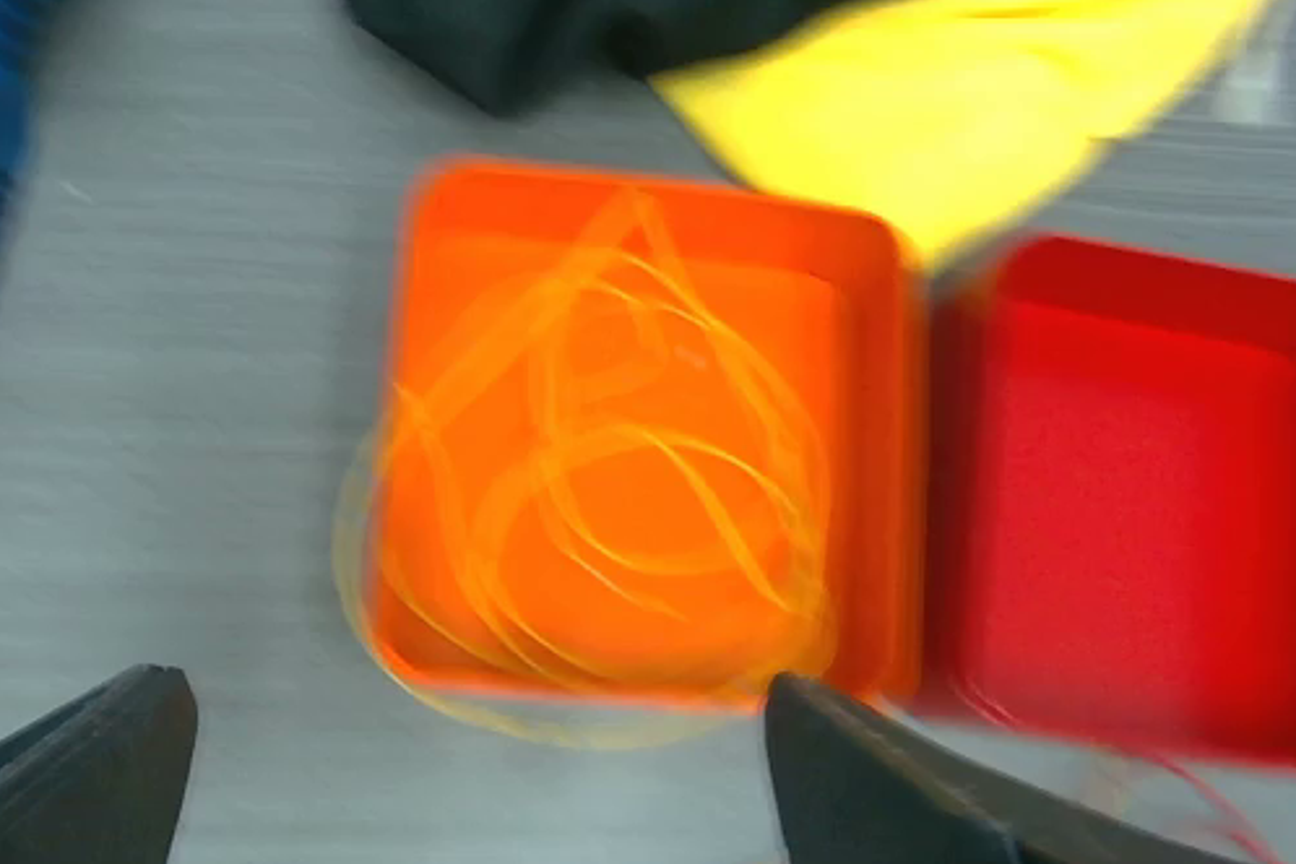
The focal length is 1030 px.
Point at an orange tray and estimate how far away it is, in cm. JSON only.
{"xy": [633, 303], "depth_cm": 41.0}
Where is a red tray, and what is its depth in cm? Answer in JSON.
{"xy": [1130, 402], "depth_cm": 42.8}
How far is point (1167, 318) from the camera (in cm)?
42.1
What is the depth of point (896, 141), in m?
0.410
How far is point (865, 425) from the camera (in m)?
0.394
